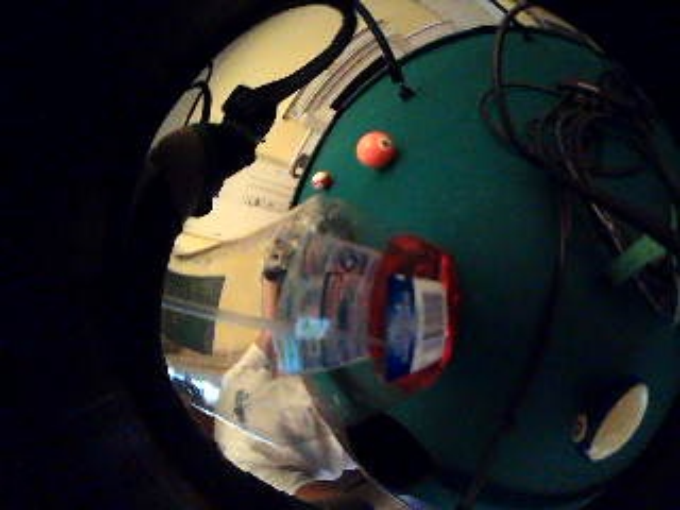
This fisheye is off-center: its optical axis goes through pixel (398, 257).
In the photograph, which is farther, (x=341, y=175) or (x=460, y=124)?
(x=341, y=175)

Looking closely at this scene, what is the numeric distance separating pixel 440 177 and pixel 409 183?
4.9 cm

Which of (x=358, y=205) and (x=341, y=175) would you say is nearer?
(x=358, y=205)

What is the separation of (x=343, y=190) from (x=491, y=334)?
1.282 ft

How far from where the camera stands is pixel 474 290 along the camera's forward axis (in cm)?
13.1

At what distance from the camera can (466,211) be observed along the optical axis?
0.488 feet

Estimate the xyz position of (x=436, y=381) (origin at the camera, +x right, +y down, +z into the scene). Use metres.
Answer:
(0.035, 0.114, 0.130)

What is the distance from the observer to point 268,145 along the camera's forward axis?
1806 millimetres

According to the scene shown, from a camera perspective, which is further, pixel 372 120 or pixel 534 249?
pixel 372 120

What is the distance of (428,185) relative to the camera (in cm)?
18.9

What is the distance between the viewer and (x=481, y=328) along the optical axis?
119 millimetres

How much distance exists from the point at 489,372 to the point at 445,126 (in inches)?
11.05

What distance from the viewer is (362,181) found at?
30.7 centimetres

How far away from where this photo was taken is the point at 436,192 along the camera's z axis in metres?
0.178

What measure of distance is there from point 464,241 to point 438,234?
1.11 inches

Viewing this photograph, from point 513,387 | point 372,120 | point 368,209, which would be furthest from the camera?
point 372,120

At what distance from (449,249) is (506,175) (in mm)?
88

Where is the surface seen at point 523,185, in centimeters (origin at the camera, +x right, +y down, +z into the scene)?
(10.3, -5.9, 11.1)

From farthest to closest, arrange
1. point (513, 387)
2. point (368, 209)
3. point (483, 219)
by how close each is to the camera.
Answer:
1. point (368, 209)
2. point (483, 219)
3. point (513, 387)

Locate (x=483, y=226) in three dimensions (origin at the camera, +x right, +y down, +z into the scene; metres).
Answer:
(0.072, -0.026, 0.135)

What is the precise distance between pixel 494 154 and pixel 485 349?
0.576 ft

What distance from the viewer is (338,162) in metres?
0.467

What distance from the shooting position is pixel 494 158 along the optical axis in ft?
0.438
